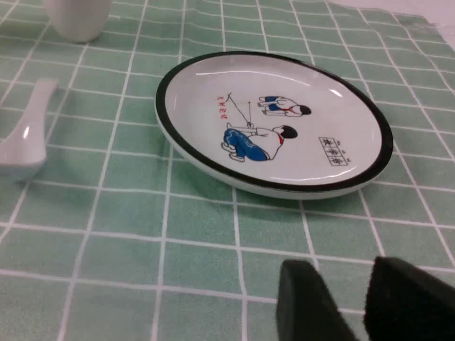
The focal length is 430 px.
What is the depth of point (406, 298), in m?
0.088
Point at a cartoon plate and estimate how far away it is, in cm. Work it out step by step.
Pixel: (164, 114)
Opposite edges: (157, 90), (388, 161)
Span in the image = sqrt((388 - 157)^2 + (161 - 90)^2) = 242 px
Physical span ≈ 19.4 cm
Distance = focal length * physical span / span in the image = 430 * 19.4 / 242 = 34.5 cm
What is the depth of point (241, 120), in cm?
38.1
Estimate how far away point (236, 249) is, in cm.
28.2
